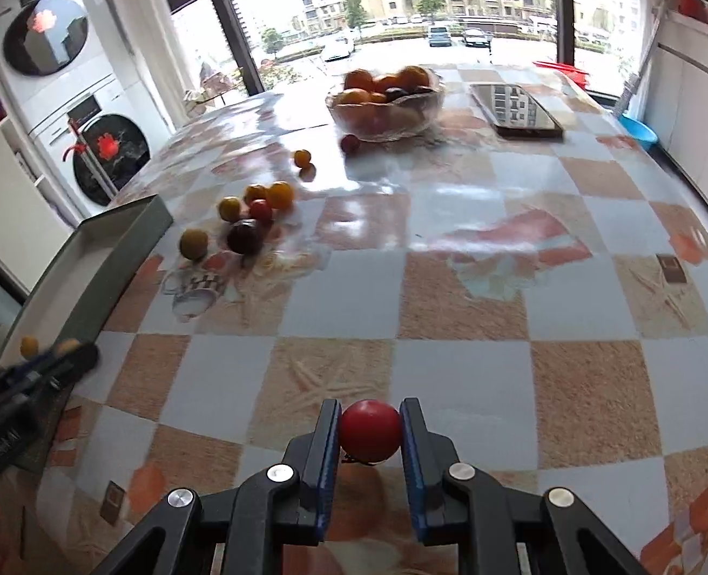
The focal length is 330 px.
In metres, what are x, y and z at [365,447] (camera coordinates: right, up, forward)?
(0.004, -0.051, 0.098)

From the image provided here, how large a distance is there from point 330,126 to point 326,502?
1.261ft

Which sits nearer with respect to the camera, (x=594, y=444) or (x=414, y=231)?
(x=594, y=444)

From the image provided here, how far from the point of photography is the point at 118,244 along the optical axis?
0.807 ft

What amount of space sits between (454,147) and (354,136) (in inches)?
3.68

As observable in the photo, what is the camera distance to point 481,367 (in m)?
0.140

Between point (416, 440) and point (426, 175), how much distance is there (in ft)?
0.701

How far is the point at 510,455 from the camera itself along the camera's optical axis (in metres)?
0.111

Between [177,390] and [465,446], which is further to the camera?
[177,390]

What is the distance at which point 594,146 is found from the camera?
244mm

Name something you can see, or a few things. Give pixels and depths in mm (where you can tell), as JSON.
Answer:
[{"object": "glass bowl", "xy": [385, 110]}, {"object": "phone", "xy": [516, 109], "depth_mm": 299}, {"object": "checkered table", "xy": [484, 303], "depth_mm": 162}, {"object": "red fruit", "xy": [370, 429], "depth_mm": 98}, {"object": "tray", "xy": [106, 259], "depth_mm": 234}]

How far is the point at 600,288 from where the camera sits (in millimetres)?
149

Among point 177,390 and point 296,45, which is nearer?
point 177,390

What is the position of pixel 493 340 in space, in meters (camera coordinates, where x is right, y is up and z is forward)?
(0.067, -0.024, 0.147)

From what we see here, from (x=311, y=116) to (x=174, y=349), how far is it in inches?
13.76

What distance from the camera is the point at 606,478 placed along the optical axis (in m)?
0.090

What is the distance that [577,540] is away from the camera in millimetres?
40

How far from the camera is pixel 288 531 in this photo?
0.193ft
